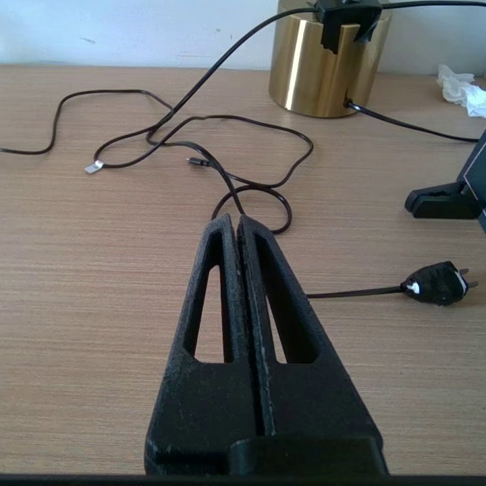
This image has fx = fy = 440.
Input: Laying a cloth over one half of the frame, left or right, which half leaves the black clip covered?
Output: right
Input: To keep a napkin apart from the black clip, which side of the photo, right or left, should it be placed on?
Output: left
